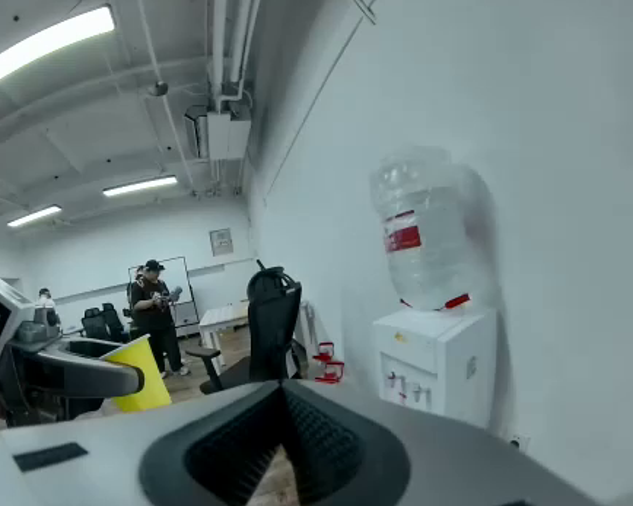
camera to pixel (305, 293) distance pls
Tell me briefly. Pixel (305, 293) appears at a camera distance of 2.01m.
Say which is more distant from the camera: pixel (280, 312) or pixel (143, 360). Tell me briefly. For pixel (280, 312) versus pixel (143, 360), the deeper object is pixel (280, 312).
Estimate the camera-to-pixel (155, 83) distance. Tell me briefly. The range from the camera to pixel (155, 83) is 1.27m.
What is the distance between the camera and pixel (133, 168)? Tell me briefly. In this image, the depth of pixel (133, 168) is roughly 2.62m.
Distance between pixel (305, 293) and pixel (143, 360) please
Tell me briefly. Measured in 3D, the distance from pixel (305, 293) to pixel (143, 360) is 1.87m.
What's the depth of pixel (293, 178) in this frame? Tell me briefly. Seen from the camera, pixel (293, 178) lies at a depth of 1.82m.
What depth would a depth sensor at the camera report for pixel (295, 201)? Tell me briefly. Looking through the camera, pixel (295, 201) is about 1.89m away.
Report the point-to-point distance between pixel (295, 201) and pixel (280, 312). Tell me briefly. Going straight from pixel (295, 201) to pixel (280, 312) covers 1.09m.
